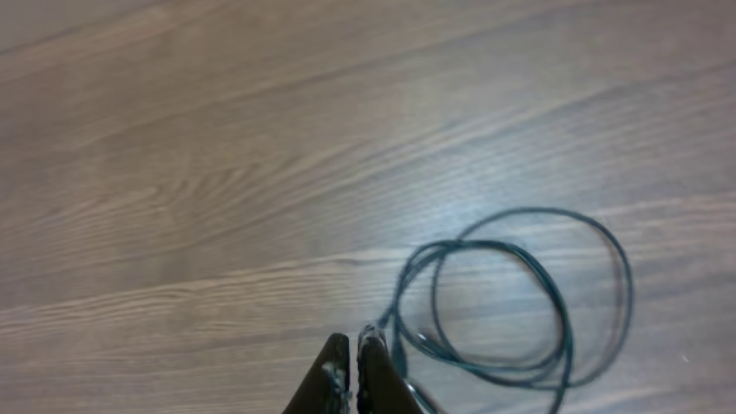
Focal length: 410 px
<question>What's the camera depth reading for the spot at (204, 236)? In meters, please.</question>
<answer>0.479 metres.</answer>
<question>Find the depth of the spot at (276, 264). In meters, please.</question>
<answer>0.456 metres.</answer>
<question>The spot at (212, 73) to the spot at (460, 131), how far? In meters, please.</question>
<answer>0.316 metres.</answer>
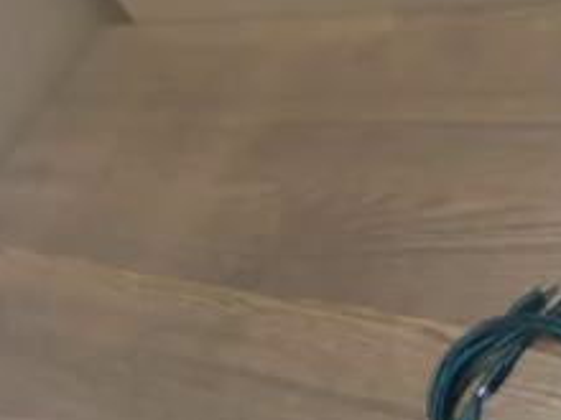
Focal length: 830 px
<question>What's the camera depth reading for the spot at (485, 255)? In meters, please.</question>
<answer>0.661 metres.</answer>
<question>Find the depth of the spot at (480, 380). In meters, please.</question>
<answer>0.595 metres.</answer>
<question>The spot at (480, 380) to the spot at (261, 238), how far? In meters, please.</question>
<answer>0.286 metres.</answer>
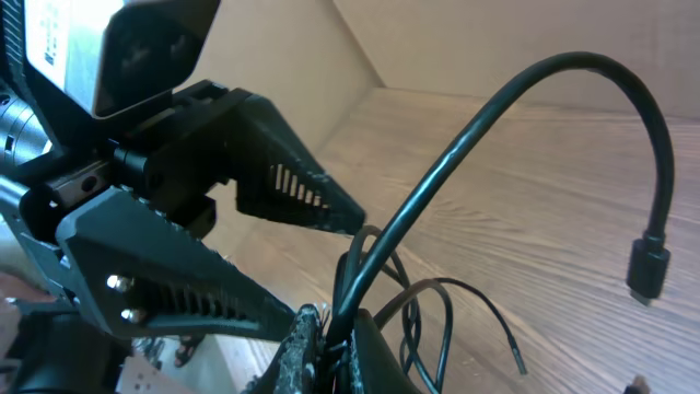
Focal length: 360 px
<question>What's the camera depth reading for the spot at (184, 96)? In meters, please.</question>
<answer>0.156 metres.</answer>
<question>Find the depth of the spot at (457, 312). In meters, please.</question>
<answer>0.538 metres.</answer>
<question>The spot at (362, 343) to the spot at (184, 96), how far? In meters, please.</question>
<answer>0.135 metres.</answer>
